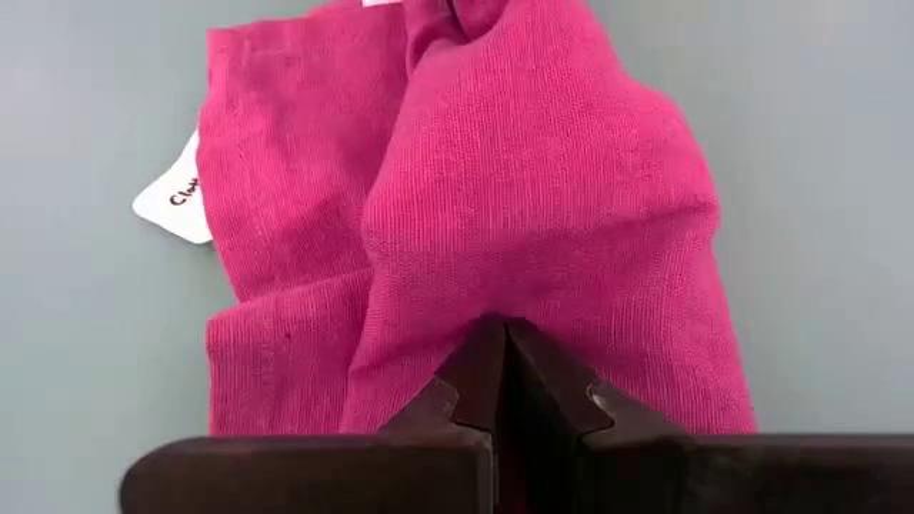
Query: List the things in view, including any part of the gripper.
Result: pink cloth, white tag, dark gripper jaws, grey surface
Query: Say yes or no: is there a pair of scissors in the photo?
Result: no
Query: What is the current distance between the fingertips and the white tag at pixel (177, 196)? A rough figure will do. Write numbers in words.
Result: Twelve centimetres.
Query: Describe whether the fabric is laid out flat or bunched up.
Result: bunched up and folded
